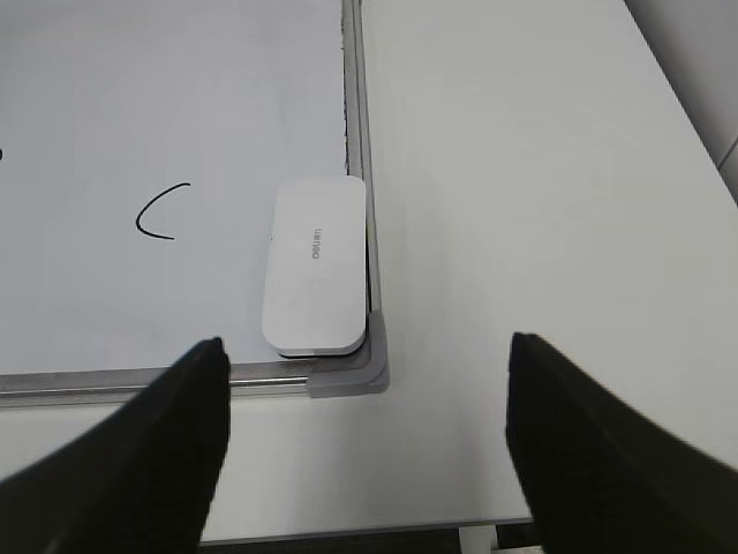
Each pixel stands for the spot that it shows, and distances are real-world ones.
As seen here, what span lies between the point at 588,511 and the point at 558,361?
28 millimetres

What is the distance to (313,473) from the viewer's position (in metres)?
0.31

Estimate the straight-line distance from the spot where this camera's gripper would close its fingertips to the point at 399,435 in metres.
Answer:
0.21

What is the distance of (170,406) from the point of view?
3.53 inches

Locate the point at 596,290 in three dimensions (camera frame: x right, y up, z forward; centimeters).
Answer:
(14.9, -2.3, 37.6)

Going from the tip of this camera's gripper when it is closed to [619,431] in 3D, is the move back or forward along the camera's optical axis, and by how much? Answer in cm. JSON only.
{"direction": "back", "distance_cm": 4.0}

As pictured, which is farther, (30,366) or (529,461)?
(30,366)

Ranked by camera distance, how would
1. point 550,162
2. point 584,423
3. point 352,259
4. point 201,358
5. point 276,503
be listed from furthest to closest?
point 550,162 → point 352,259 → point 276,503 → point 201,358 → point 584,423

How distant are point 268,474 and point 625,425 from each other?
0.865 feet

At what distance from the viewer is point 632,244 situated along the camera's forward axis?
0.40m

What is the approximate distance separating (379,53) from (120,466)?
0.51 metres

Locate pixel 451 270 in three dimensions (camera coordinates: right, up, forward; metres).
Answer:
(0.055, -0.010, 0.387)

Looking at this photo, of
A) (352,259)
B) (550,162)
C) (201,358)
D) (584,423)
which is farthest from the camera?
(550,162)

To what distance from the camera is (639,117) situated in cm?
47.6

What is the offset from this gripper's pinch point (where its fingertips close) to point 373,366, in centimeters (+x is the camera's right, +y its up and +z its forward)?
(0.2, -3.9, 21.0)

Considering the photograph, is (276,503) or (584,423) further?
(276,503)

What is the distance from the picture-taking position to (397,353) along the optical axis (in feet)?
1.15

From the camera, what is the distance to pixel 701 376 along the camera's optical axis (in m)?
0.34

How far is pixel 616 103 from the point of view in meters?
0.49

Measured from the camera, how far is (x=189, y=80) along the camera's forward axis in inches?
19.86

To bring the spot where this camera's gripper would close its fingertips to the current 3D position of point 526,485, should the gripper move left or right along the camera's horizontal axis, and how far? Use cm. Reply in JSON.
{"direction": "right", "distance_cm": 3.1}

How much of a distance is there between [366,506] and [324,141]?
0.889 ft

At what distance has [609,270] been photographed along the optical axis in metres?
0.38

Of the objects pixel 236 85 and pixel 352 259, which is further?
pixel 236 85

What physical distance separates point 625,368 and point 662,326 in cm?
4.2

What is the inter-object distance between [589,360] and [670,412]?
50 mm

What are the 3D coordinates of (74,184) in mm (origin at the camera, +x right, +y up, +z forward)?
(-226, 55, 433)
